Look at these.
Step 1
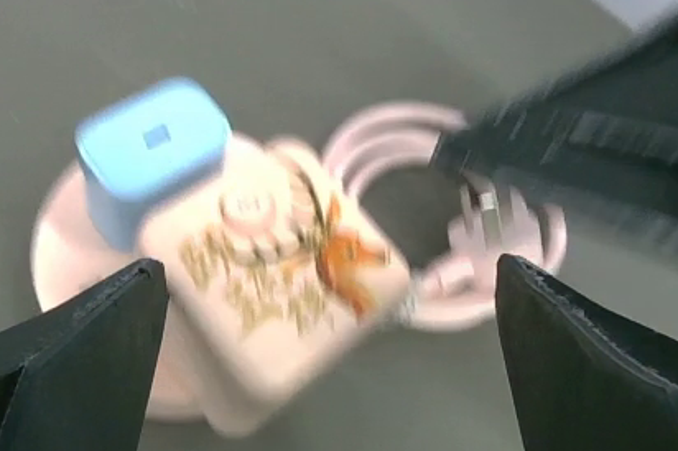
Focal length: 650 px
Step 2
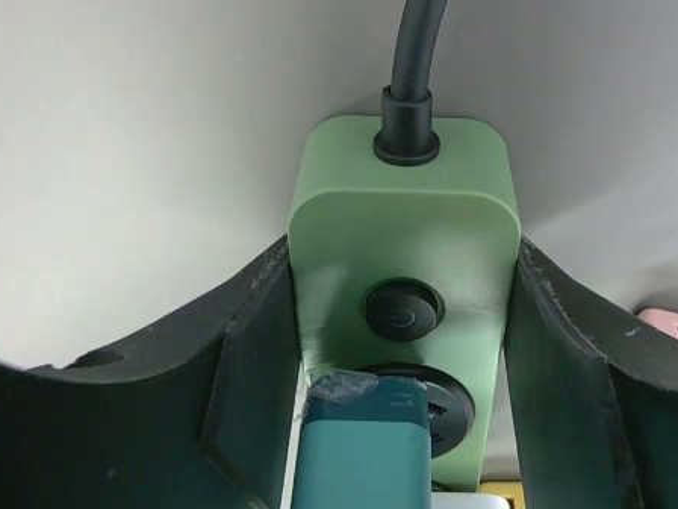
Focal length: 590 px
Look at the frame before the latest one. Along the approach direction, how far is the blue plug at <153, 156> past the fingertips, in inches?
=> 1.7 in
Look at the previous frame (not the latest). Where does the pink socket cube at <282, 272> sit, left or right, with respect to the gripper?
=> left
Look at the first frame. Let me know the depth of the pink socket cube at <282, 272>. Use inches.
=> 6.2 in
